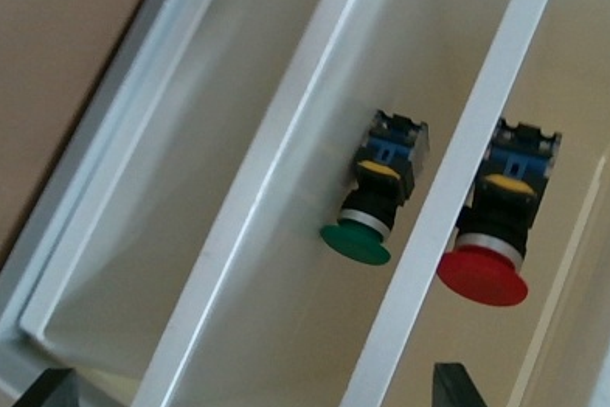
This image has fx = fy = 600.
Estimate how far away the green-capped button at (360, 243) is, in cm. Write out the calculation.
True span ≈ 3.7 cm
Edge pixels: (324, 225), (388, 257)
Span in pixels = sqrt((388 - 324)^2 + (257 - 225)^2) = 72 px
Depth = focal length * true span / span in pixels = 600 * 3.7 / 72 = 30.8 cm
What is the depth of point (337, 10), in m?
0.228
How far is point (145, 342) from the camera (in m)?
0.275
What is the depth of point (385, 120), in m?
0.320
